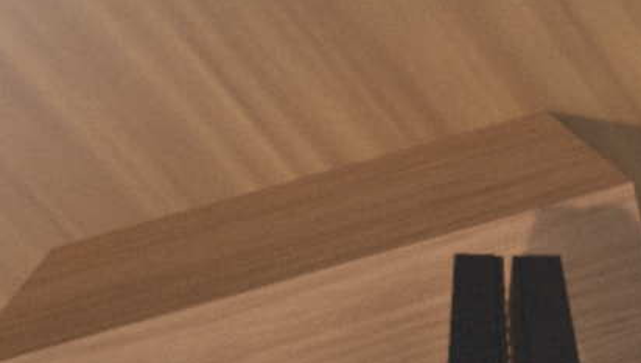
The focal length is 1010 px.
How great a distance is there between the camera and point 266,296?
16.0 centimetres

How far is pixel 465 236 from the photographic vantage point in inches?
6.21

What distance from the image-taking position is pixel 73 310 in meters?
0.176

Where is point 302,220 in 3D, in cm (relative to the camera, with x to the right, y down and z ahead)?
(-0.3, 0.7, 18.9)

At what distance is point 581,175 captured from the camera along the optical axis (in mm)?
166

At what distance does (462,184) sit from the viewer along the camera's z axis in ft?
0.594

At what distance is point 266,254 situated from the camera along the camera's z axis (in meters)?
0.175

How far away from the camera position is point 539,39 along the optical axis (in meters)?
0.213

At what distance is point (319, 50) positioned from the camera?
0.214 metres
